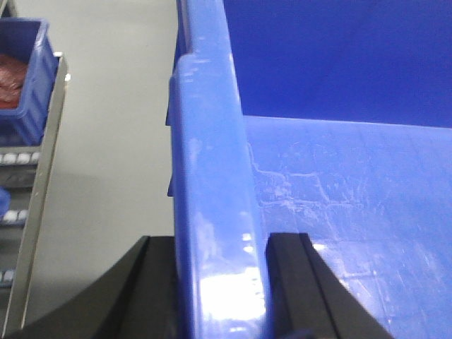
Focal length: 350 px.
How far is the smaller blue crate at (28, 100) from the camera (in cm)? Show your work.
Actual size ≈ 37.1 cm
Endpoints: (28, 18), (28, 145)
Apparent size = 145 − 18 = 127 px
Distance from the camera = focal length × actual size ÷ apparent size = 350 × 37.1 ÷ 127 = 102.2 cm
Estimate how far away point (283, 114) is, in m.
0.327
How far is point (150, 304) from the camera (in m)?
0.079
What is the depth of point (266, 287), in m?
0.086
